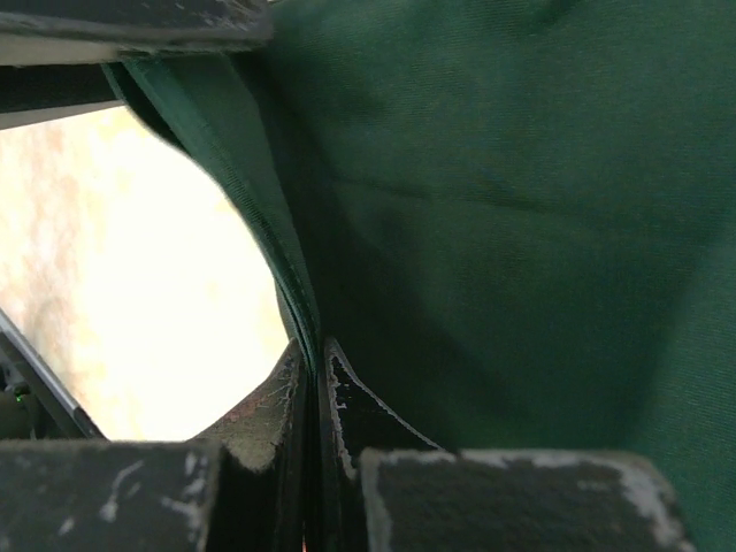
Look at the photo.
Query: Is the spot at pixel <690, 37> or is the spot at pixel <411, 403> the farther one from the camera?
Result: The spot at pixel <411, 403>.
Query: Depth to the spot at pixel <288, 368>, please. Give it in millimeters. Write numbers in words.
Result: One hundred thirteen millimetres.
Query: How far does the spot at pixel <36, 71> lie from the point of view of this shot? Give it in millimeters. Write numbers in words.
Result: One hundred thirty millimetres.
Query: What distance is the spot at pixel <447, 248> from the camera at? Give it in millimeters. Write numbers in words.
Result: One hundred thirty-two millimetres.
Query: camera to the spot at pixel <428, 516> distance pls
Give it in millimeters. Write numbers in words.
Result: Thirty-one millimetres.
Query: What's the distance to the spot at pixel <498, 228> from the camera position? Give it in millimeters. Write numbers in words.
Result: One hundred twenty-four millimetres.
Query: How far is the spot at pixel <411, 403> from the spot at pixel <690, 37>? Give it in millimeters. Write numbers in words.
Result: One hundred seven millimetres.
